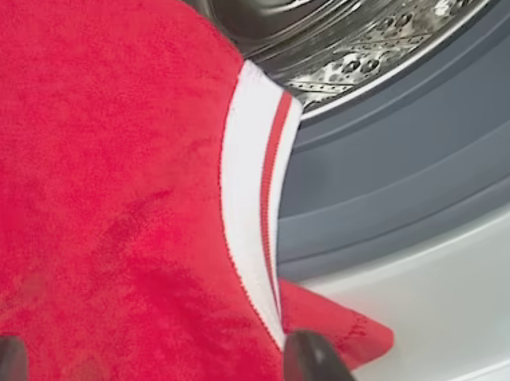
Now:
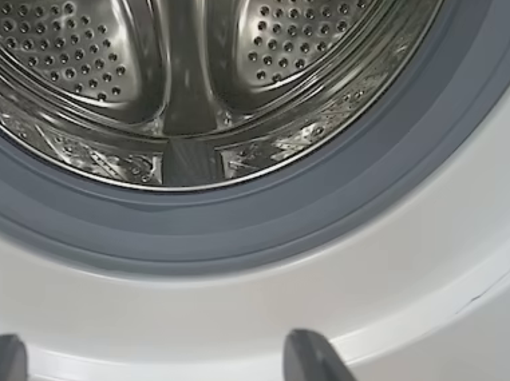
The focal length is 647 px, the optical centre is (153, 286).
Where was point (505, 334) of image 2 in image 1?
out of view
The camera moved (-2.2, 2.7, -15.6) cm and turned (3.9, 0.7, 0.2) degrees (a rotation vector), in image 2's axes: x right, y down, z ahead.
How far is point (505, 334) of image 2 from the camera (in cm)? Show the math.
Match in image 1: out of view, so can't triangulate
Estimated depth ≈ 36.6 cm
